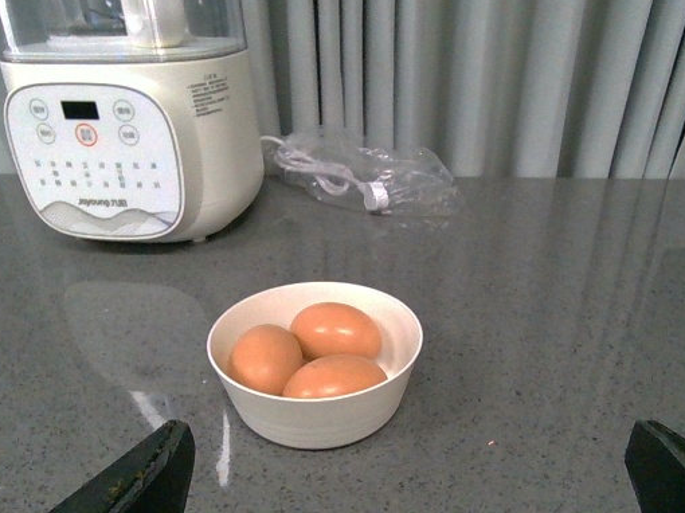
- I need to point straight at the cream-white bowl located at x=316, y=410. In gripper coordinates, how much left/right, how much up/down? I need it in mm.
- The sideways and vertical offset from the gripper's axis to the cream-white bowl located at x=316, y=410 is 28 mm to the left and 97 mm down.
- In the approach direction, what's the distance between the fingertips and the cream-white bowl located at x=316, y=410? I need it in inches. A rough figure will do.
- Along the tool axis, the cream-white bowl located at x=316, y=410 sits beyond the tool tip by 5 in.
